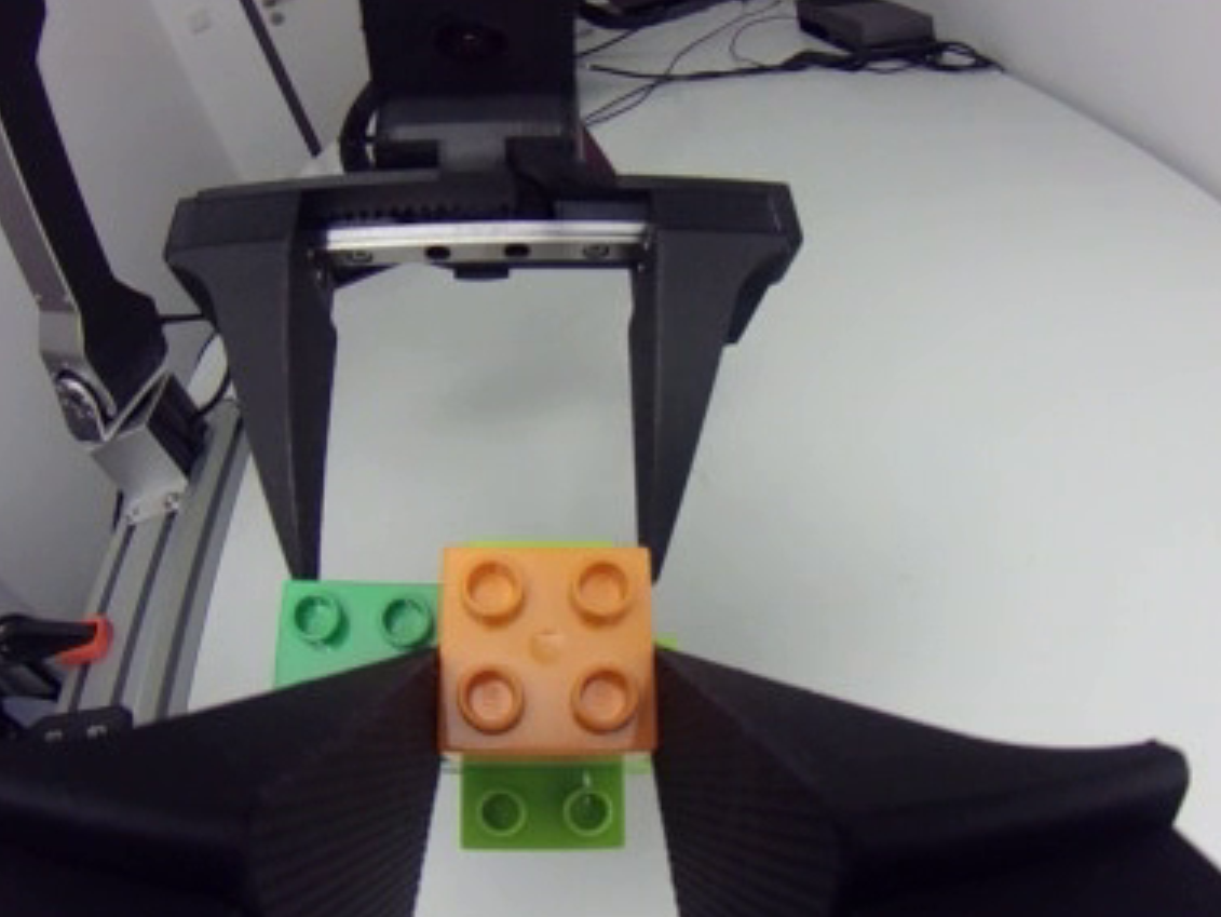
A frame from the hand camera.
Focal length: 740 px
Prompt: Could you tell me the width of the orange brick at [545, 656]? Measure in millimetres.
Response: 33 millimetres.

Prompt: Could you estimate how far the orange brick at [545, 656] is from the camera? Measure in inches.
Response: 4.3 inches.

